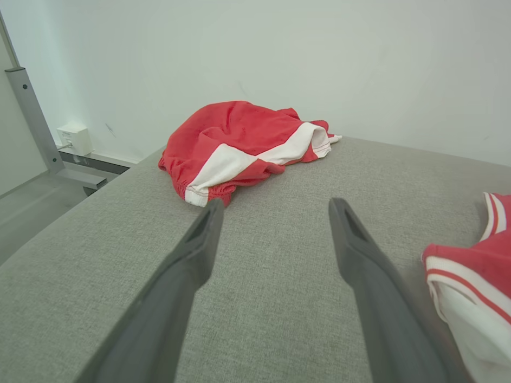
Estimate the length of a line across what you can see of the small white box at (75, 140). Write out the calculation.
Physical size ≈ 10.9 cm
Opposite edges: (70, 123), (81, 155)
Apparent size = √((81 − 70)² + (155 − 123)²) = 34 px
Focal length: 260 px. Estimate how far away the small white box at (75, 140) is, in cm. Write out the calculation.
Distance from the camera = focal length × physical size / apparent size = 260 × 10.9 / 34 = 83.4 cm
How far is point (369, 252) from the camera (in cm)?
7.6
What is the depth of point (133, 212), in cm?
28.0
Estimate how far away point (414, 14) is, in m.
0.50
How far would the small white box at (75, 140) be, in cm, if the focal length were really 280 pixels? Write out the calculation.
Distance from the camera = focal length × physical size / apparent size = 280 × 10.9 / 34 = 89.8 cm
